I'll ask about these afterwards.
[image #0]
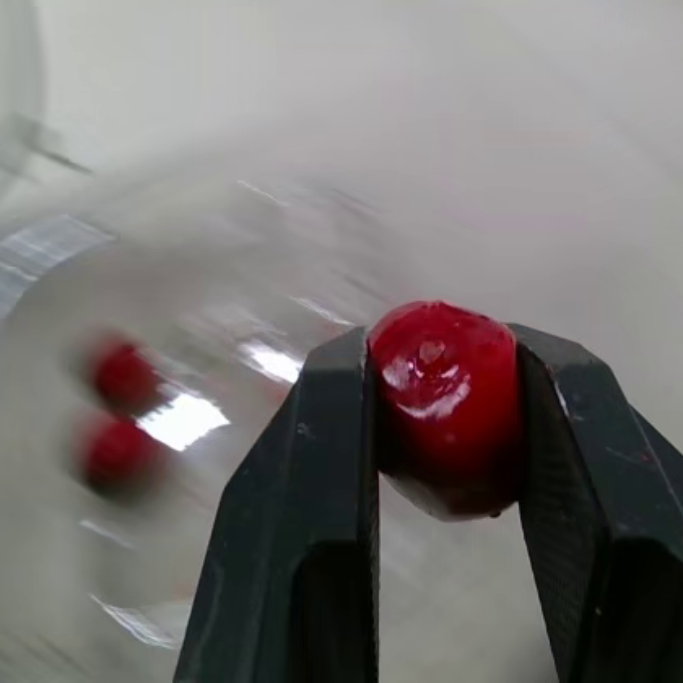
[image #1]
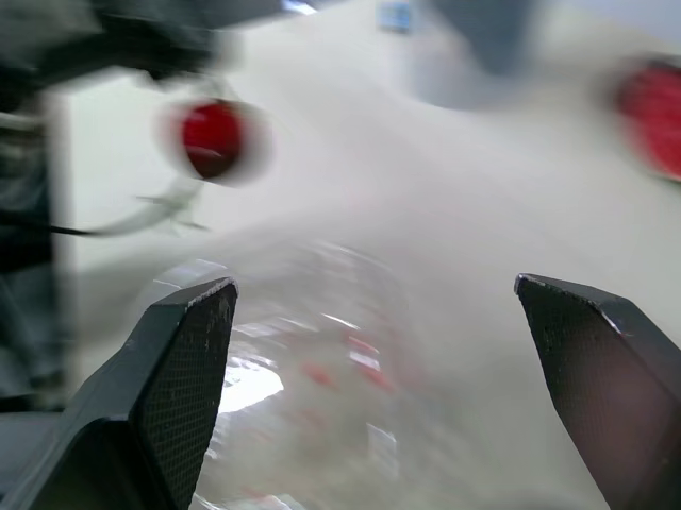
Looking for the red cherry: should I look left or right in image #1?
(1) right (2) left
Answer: 2
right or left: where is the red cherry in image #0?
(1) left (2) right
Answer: 2
